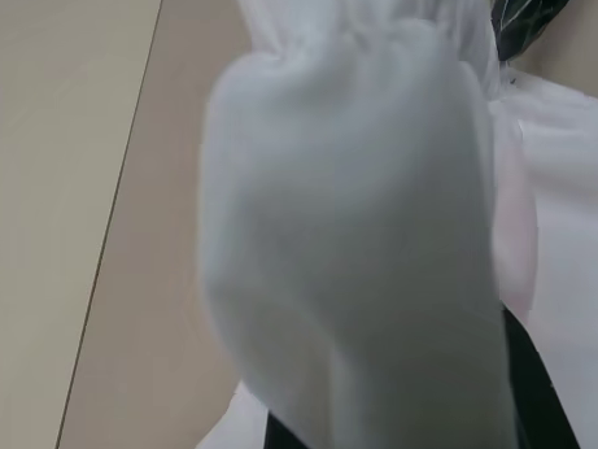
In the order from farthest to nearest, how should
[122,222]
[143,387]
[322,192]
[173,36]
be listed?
[173,36], [122,222], [143,387], [322,192]

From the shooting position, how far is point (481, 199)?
6.7 centimetres

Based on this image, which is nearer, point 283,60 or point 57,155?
point 283,60

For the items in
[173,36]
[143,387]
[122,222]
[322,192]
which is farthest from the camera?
[173,36]

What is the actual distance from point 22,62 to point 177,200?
0.926ft

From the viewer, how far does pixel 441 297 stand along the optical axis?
0.211ft

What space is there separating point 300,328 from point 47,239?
321mm

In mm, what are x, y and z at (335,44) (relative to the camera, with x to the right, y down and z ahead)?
(5, -23, 64)

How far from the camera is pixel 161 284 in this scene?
0.942ft

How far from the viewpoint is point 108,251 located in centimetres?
31.6

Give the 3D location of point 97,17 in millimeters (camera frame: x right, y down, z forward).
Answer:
(-187, -193, 480)

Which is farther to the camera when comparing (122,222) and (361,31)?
(122,222)

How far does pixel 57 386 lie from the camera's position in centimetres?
27.9

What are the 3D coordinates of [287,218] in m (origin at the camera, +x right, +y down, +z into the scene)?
(-0.001, -0.001, 0.062)

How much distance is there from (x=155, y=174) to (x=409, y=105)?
29.2 cm

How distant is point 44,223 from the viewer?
35.2cm

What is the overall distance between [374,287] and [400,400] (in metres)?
0.01

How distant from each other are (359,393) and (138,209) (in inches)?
11.11

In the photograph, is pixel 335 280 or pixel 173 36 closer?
pixel 335 280

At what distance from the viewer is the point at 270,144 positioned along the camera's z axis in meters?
0.06

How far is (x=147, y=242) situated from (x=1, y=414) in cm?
11.7

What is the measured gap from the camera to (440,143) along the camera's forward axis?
6.5 cm

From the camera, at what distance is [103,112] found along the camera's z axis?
39.5cm
